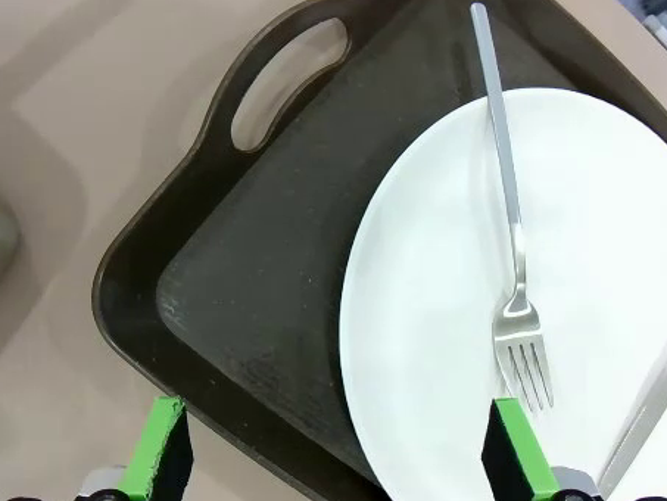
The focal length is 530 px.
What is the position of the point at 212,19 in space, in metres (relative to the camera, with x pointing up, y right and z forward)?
(0.123, -0.065, 0.263)

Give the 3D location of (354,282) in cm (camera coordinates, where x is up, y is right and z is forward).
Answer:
(-1.4, 0.9, 23.2)

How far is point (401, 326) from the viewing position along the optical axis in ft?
0.784

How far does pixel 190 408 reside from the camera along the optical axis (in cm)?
20.8

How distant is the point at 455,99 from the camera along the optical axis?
28.0 cm

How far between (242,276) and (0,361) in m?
0.128

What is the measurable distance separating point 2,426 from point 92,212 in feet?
0.376

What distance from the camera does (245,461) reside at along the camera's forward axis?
0.235 m

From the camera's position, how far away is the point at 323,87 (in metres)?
0.267

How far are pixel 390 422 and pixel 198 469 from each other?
3.64 inches

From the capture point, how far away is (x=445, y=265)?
0.249 meters

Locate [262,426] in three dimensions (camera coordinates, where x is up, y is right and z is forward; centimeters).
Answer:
(-7.7, -3.1, 22.5)

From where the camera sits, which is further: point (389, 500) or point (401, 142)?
point (401, 142)

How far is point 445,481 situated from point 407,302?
0.087 metres

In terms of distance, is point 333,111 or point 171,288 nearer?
point 171,288

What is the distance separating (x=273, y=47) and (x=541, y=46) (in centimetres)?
16.3

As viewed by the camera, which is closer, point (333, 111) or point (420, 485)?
point (420, 485)

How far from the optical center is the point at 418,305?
244 millimetres

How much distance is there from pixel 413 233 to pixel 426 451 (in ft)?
0.333

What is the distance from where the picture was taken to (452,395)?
0.241 meters

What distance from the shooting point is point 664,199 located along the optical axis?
277mm
